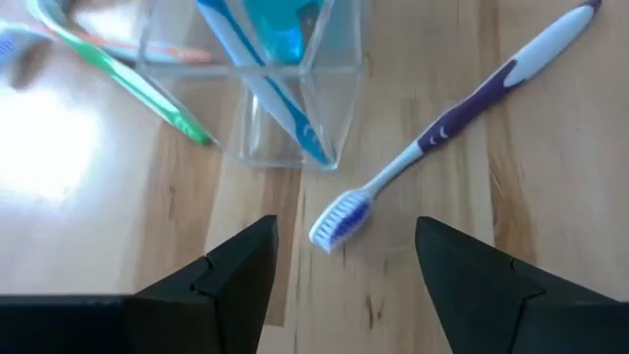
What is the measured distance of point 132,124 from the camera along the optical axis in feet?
0.636

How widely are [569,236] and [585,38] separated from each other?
0.104 metres

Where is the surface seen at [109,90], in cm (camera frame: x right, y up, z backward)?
(-13.5, 5.8, -20.6)

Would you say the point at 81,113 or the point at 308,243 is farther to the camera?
the point at 81,113

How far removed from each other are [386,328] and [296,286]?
4.3 centimetres

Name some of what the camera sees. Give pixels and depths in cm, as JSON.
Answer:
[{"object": "purple-handled toothbrush", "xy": [447, 128], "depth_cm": 15.3}]

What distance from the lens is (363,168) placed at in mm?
158

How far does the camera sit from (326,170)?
0.161m

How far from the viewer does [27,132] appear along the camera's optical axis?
0.679ft

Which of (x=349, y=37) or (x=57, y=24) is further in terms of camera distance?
(x=57, y=24)

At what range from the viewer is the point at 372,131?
0.539ft

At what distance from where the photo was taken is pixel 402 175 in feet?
0.504

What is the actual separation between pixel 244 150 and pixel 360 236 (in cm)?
7.7

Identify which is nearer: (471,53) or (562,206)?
(562,206)

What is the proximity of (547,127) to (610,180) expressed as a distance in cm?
3.3

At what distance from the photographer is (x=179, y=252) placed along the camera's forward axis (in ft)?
0.527

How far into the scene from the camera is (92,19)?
9.11 inches

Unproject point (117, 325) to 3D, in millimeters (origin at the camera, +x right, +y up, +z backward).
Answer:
(-22, -16, -35)
